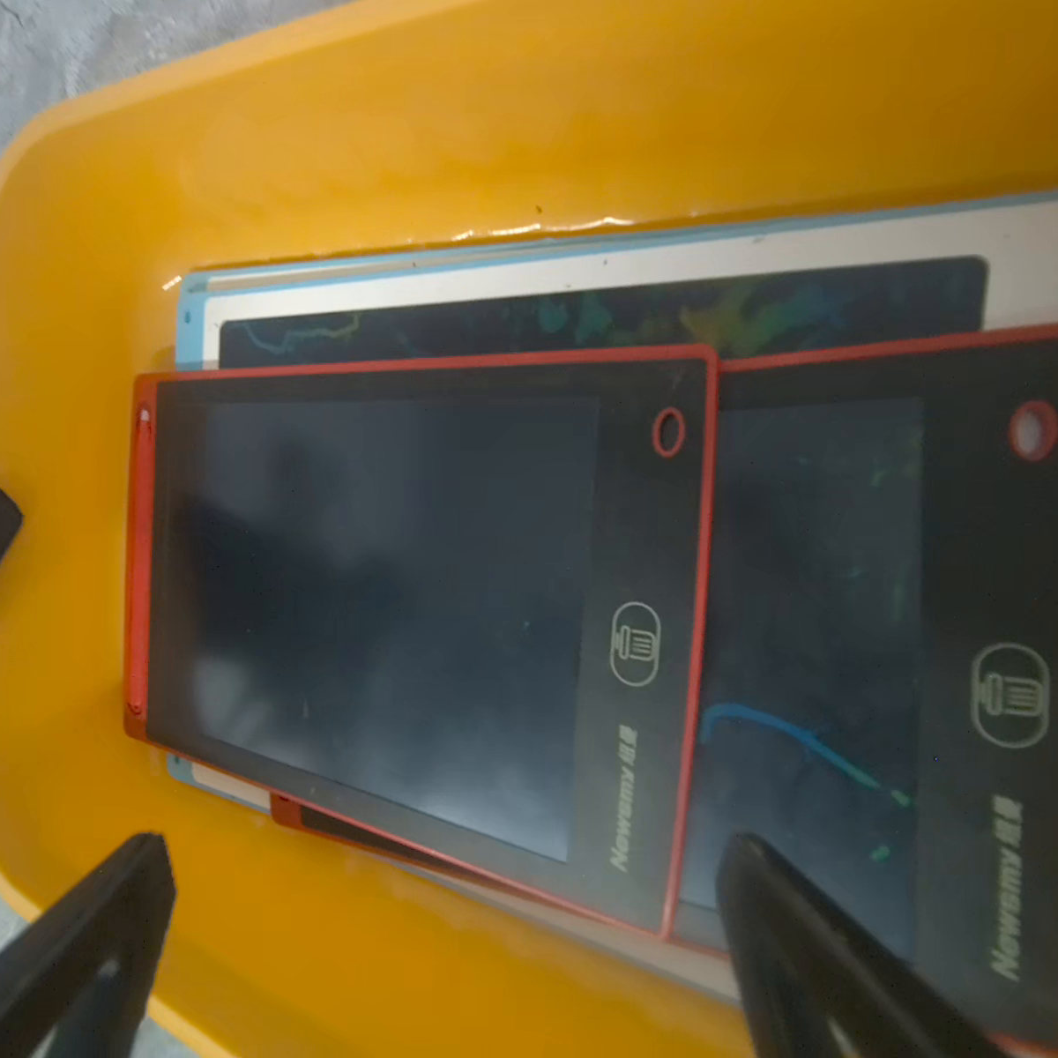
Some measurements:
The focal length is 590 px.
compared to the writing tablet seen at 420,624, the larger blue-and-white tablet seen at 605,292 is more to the right in this shot.
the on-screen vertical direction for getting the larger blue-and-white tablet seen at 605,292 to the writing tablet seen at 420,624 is down
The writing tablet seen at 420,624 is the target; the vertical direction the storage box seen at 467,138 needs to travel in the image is down.
